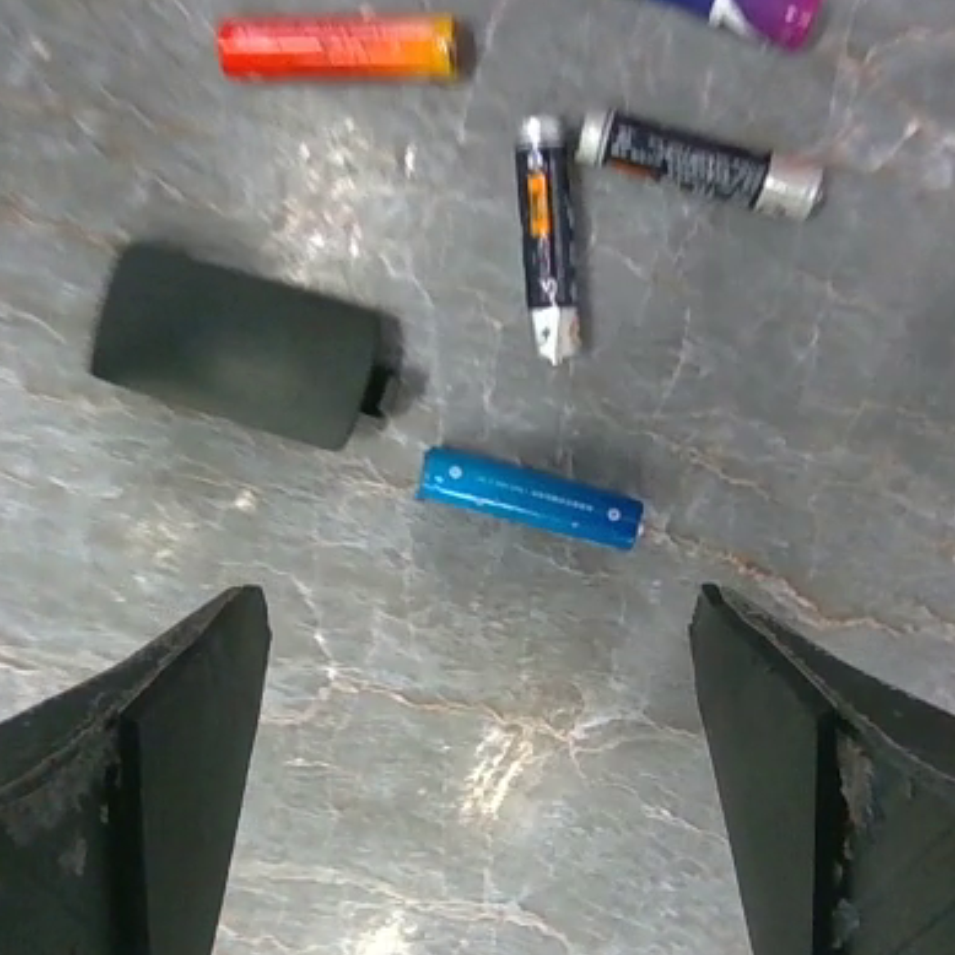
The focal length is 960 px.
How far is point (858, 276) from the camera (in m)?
0.175
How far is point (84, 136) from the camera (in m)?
0.185
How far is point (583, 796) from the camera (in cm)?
20.3
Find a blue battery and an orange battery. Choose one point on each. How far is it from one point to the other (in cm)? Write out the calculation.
Blue battery: pixel (457, 479), depth ≈ 18.1 cm
Orange battery: pixel (293, 45), depth ≈ 16.9 cm
Difference across the image ≈ 8.2 cm
Depth difference = 18.1 - 16.9 = 1.2 cm
Total distance = √(difference across the image² + depth difference²) = √(8.2² + 1.2²) = 8.3 cm
